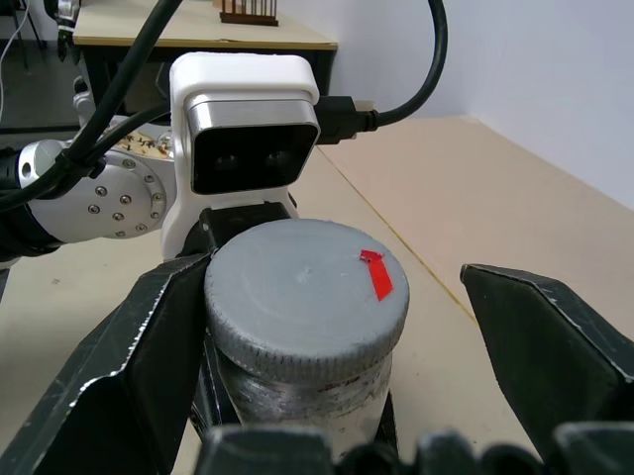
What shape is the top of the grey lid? The top of the grey lid is round.
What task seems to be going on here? Two robot arms seem to be handling a lidded container, perhaps to open or close it.
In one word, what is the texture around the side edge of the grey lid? Ridged
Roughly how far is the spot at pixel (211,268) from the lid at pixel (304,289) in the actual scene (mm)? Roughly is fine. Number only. 22
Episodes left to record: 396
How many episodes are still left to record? 396 episodes
